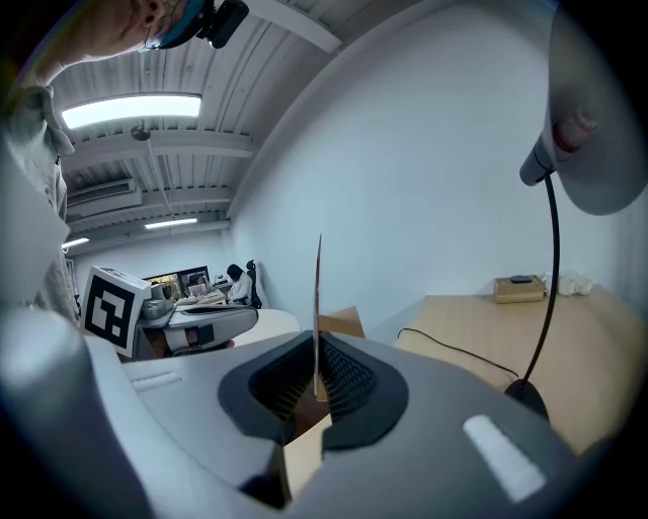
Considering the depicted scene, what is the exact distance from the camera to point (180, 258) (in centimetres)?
359.5

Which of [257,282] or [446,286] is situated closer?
[446,286]

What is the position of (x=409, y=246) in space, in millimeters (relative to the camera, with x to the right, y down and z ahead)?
(529, -56, 822)

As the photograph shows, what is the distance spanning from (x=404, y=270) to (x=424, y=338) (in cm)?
48.7

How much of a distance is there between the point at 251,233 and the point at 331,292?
2.081 m

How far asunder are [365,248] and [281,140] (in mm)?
1624

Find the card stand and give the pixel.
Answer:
(318, 295)

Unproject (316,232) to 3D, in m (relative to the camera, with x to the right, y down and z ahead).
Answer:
(-0.027, -0.220, 1.405)

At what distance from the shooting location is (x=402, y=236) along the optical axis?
846mm

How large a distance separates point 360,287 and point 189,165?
10.700ft

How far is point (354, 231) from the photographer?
109.5 centimetres

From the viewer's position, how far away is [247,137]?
1.818 metres

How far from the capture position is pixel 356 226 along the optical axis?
1.071 m

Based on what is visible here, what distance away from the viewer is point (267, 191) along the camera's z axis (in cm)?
198.8

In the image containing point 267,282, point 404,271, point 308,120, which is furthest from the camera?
point 267,282

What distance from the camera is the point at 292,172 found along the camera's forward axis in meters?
1.521

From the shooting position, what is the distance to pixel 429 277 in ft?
2.487

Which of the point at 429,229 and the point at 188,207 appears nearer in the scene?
the point at 429,229
